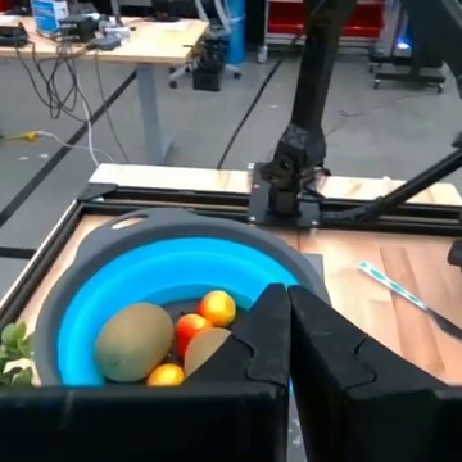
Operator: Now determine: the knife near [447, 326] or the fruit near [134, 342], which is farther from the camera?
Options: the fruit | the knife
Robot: the knife
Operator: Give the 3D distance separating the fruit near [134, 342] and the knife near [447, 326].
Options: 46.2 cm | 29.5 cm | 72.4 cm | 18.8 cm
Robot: 46.2 cm
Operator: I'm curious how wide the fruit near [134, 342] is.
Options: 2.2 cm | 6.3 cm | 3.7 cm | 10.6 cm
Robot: 6.3 cm
